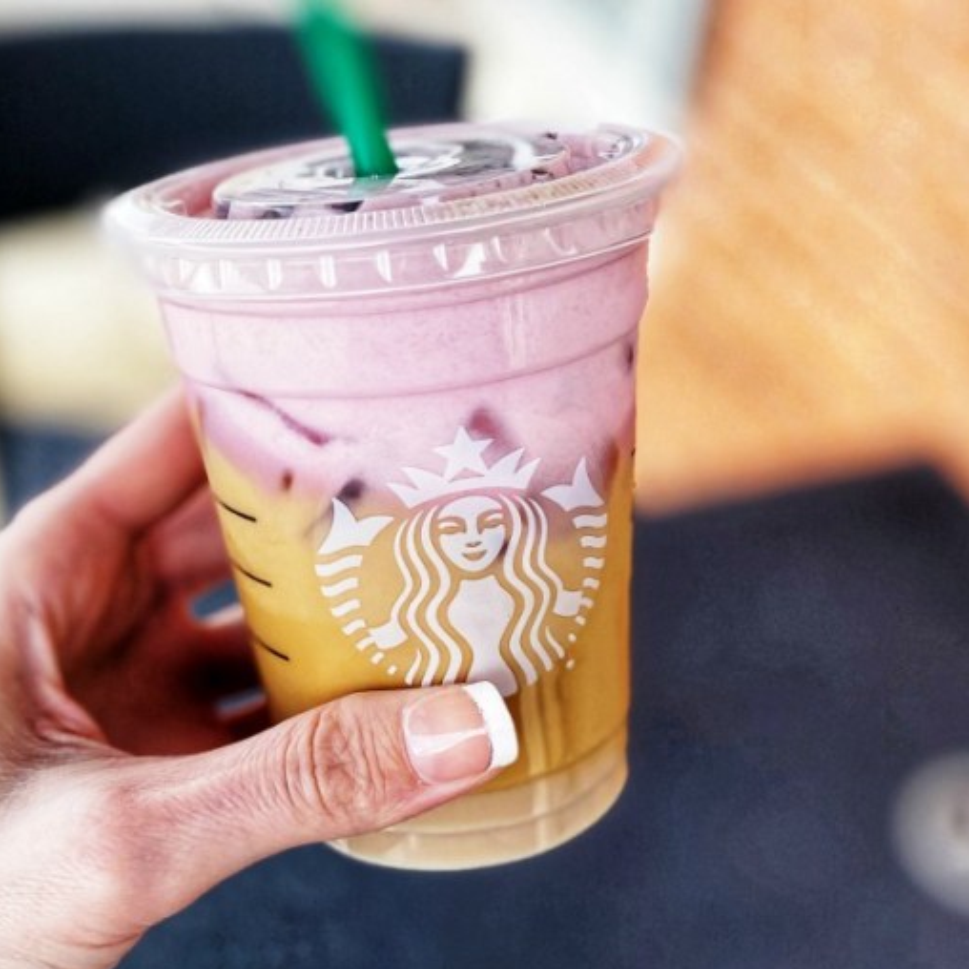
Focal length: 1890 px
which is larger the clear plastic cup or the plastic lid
the clear plastic cup
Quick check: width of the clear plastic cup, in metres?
~0.079 m
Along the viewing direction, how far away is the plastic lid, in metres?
~0.324 m
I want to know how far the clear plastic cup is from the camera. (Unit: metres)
~0.343 m
